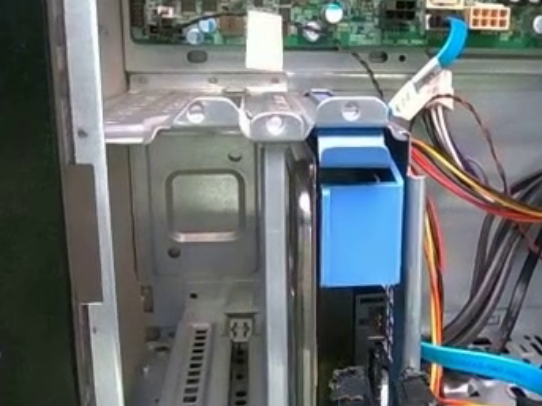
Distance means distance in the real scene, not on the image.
<question>What is the direct line distance between point column 312, row 390 and point column 383, row 8?</question>
<answer>17.7 cm</answer>
<question>From where this photo was taken, how far away is point column 454, row 138?</question>
<answer>31.0 cm</answer>
<question>Can you tell me which is farther away, point column 449, row 353 or point column 383, row 8?</question>
<answer>Point column 383, row 8</answer>
<question>What depth does the camera see point column 378, row 201 at?</question>
<answer>15.7 cm</answer>
<question>Given 20 cm, is point column 367, row 384 nearer the camera than that? (Y/N)</question>
<answer>Y</answer>
<question>Quick one: depth of point column 239, row 2?</question>
<answer>28.1 cm</answer>
<question>What's the as-the-crow-flies distance from point column 239, row 2 to point column 449, row 353?</question>
<answer>17.5 cm</answer>
